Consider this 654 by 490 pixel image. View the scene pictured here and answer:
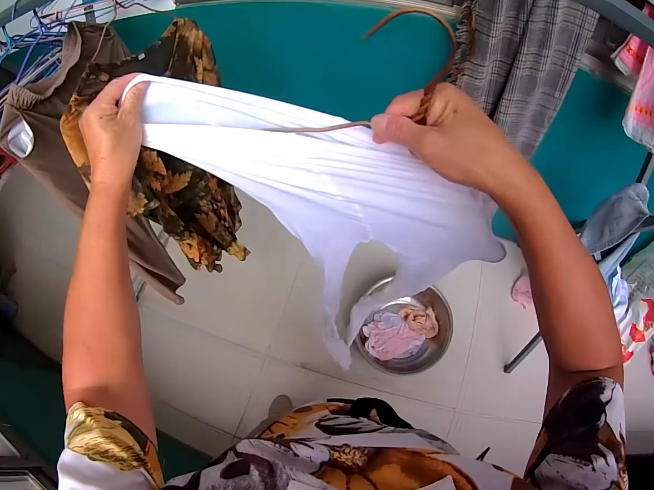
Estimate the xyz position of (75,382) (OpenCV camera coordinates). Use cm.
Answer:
(-21.2, 12.2, 21.9)

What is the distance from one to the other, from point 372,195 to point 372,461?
234mm

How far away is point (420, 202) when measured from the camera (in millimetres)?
326

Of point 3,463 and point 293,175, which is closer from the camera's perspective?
point 293,175

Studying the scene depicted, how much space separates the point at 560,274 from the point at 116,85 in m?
0.40

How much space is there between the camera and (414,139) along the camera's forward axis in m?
0.22

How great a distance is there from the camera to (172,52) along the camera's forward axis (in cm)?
51.2

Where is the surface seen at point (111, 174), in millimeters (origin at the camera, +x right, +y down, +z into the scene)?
(-187, -64, 252)

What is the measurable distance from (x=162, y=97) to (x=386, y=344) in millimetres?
1255

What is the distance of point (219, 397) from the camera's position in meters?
1.36

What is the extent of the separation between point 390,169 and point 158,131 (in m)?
0.23

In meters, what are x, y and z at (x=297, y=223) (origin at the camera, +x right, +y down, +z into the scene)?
(-0.035, -0.026, 0.406)

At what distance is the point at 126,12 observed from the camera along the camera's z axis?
2.761ft

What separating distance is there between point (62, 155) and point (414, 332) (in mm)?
1357

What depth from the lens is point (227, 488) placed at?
0.664ft

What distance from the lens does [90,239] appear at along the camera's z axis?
0.25 metres

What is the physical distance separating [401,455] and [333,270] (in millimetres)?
307

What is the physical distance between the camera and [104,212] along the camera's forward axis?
0.825ft

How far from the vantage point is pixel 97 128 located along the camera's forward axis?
243 mm
